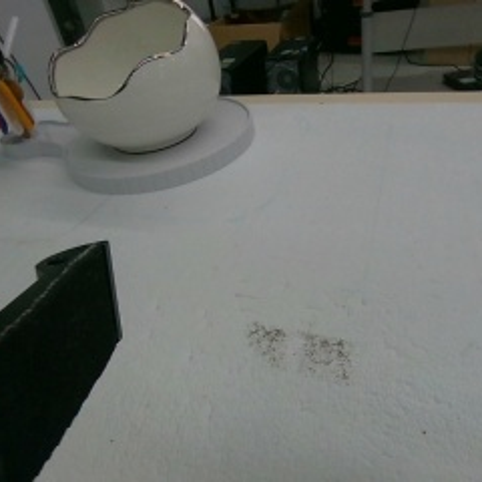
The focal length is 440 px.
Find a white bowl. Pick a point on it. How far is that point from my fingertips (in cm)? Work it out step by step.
Where the fingertips would meet: pixel (309, 265), depth ~ 11.2 cm
White bowl: pixel (135, 77), depth ~ 29.7 cm
Forward = object depth - fingertip depth = 29.7 - 11.2 = 18.5 cm
Right of the fingertips ~ -10.4 cm
Down from the fingertips ~ -11.8 cm
Distance = sqrt(forward**2 + right**2 + down**2) = sqrt(18.5**2 + (-10.4)**2 + (-11.8)**2) = 24.3 cm
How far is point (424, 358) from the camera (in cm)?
18.8
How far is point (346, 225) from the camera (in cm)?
27.0
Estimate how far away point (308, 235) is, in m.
0.27
